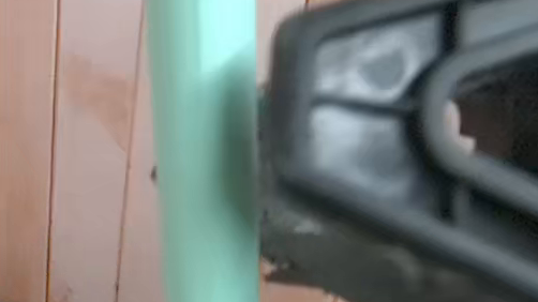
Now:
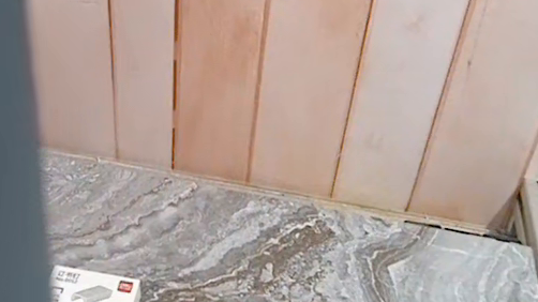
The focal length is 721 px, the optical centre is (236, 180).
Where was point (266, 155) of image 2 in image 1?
out of view
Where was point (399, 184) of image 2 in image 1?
out of view
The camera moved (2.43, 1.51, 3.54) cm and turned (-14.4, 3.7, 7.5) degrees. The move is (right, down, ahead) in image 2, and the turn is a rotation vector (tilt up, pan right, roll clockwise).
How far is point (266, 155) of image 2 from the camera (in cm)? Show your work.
Match in image 1: out of view, so can't triangulate
Estimated depth ~ 58.3 cm
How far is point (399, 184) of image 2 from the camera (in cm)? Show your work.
Match in image 1: out of view, so can't triangulate
Estimated depth ~ 57.9 cm
